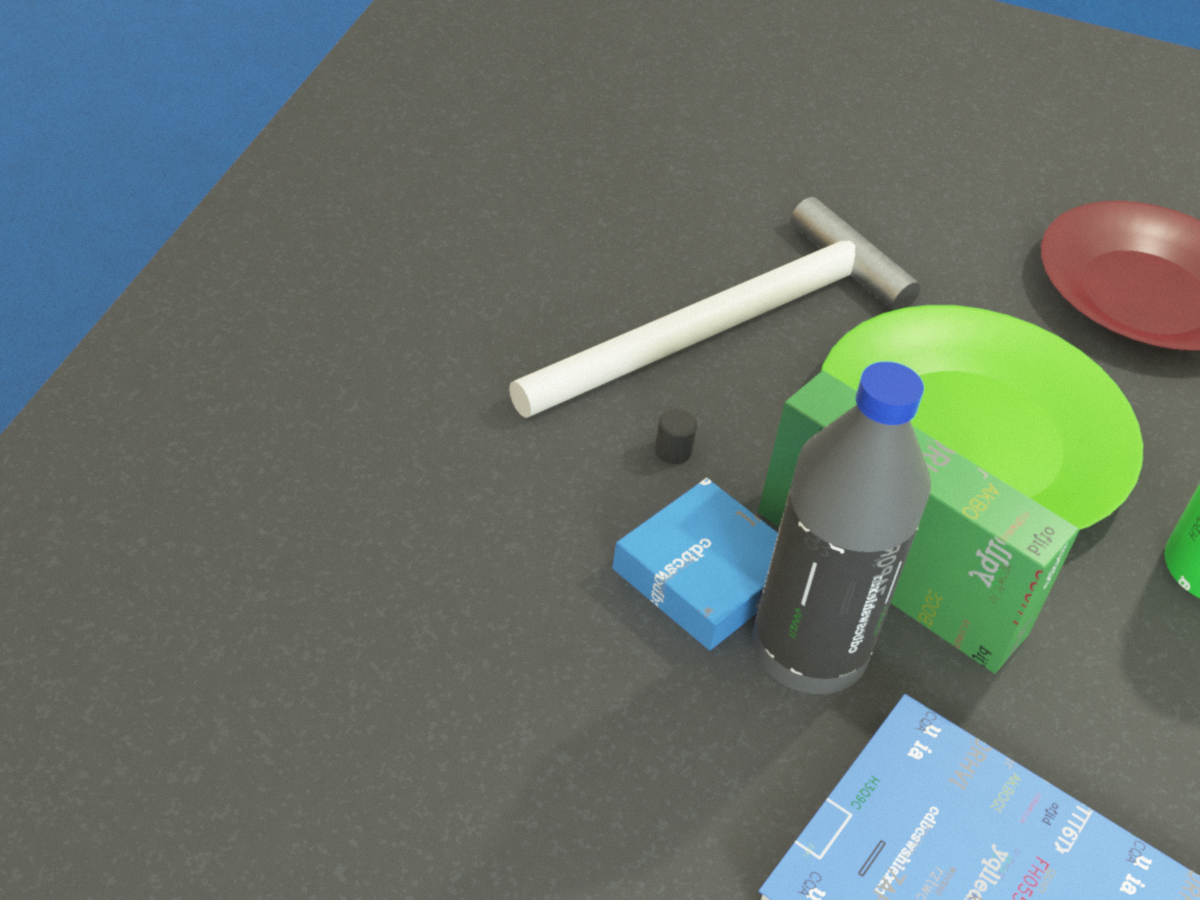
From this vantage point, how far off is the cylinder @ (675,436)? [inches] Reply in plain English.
From the lens, the cylinder @ (675,436) is about 37.1 inches away.
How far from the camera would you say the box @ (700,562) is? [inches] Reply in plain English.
The range from the camera to the box @ (700,562) is 34.5 inches.
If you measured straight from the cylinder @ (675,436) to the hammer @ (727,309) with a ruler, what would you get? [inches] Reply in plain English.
Between the cylinder @ (675,436) and the hammer @ (727,309), the distance is 5.2 inches.
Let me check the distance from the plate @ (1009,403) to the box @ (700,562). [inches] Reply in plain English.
Taking depth into account, the plate @ (1009,403) and the box @ (700,562) are 10.9 inches apart.
